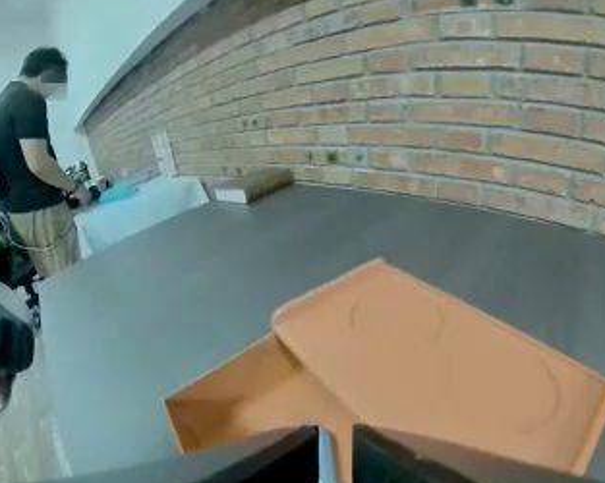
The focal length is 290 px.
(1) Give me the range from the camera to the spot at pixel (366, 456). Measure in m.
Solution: 0.08 metres.
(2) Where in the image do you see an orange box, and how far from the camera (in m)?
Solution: (453, 348), 0.19 metres
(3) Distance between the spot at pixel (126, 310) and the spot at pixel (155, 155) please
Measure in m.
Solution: 1.57 metres.
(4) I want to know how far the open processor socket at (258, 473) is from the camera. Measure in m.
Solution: I can't find the open processor socket in this picture.
